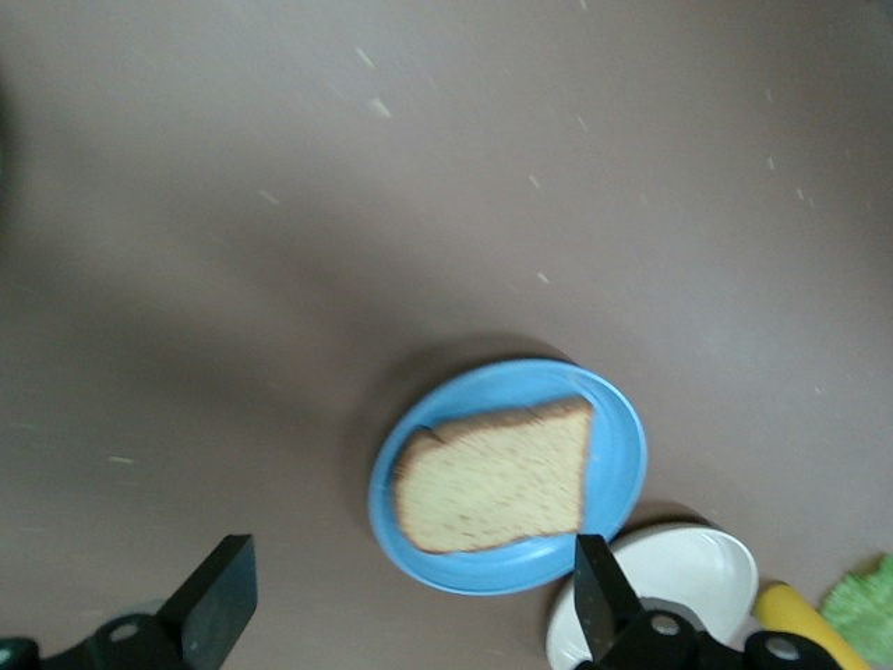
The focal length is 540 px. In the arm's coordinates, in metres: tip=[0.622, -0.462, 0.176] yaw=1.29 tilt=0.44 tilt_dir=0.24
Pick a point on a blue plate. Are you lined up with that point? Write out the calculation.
Blue plate: at (519, 566)
Spot straight below the gripper: (360, 306)
Error right in the picture ≈ 0.101 m
Error up in the picture ≈ -0.224 m
Picture right, in the arm's axes = (cos(yaw), sin(yaw)) = (cos(1.29), sin(1.29)) = (0.277, 0.961)
Picture up, in the arm's axes = (-sin(yaw), cos(yaw)) = (-0.961, 0.277)
Move = error right × picture right + error up × picture up = 0.101 × (0.277, 0.961) + (-0.224) × (-0.961, 0.277) = (0.243, 0.035) m
Goal = tip + move = (0.622, -0.462) + (0.243, 0.035) = (0.865, -0.427) m
Distance to move = √(0.243² + 0.035²) = 0.246 m
Lined up (within 0.02 m)? 0.246 ≥ 0.02, so no
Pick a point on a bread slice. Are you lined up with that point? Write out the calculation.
Bread slice: at (489, 480)
Spot straight below the gripper: (360, 306)
Error right in the picture ≈ 0.073 m
Error up in the picture ≈ -0.127 m
Picture right, in the arm's axes = (cos(yaw), sin(yaw)) = (cos(1.29), sin(1.29)) = (0.277, 0.961)
Picture up, in the arm's axes = (-sin(yaw), cos(yaw)) = (-0.961, 0.277)
Move = error right × picture right + error up × picture up = 0.073 × (0.277, 0.961) + (-0.127) × (-0.961, 0.277) = (0.142, 0.035) m
Goal = tip + move = (0.622, -0.462) + (0.142, 0.035) = (0.764, -0.427) m
Distance to move = √(0.142² + 0.035²) = 0.146 m
Lined up (within 0.02 m)? 0.146 ≥ 0.02, so no
